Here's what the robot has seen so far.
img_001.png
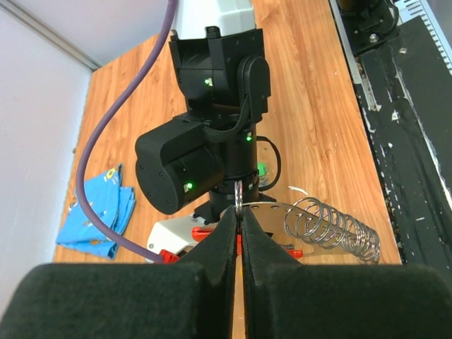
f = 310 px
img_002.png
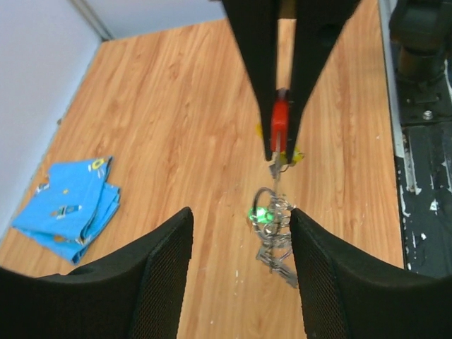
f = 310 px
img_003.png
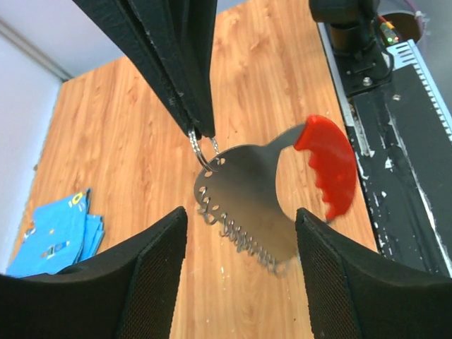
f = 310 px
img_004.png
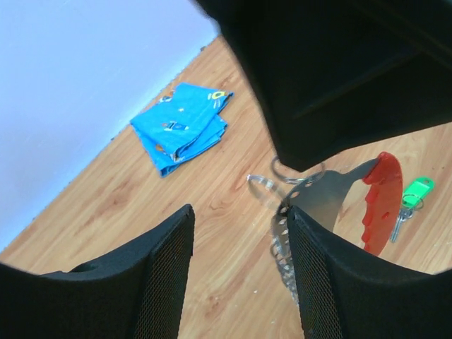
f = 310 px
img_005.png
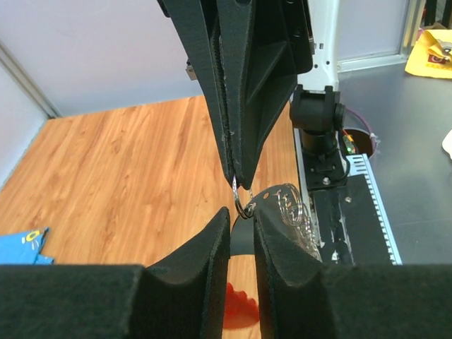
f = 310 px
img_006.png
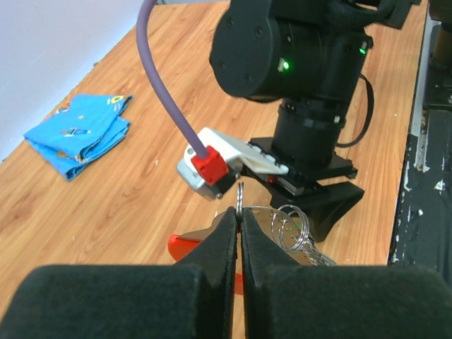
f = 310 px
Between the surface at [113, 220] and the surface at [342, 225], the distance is 31.7 cm.
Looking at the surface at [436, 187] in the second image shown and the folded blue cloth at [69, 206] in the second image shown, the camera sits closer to the surface at [436, 187] in the second image shown.
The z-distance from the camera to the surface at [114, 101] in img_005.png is 92.3 cm.
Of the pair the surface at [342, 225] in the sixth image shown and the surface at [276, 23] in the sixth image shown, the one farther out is the surface at [342, 225] in the sixth image shown.
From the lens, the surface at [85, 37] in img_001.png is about 91.7 cm away.
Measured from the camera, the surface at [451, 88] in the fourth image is 6.8 cm away.
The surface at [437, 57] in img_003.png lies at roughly 43.3 cm from the camera.
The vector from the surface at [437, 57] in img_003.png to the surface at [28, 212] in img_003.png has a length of 84.9 cm.
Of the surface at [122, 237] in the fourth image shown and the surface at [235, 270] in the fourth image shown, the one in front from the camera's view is the surface at [235, 270] in the fourth image shown.
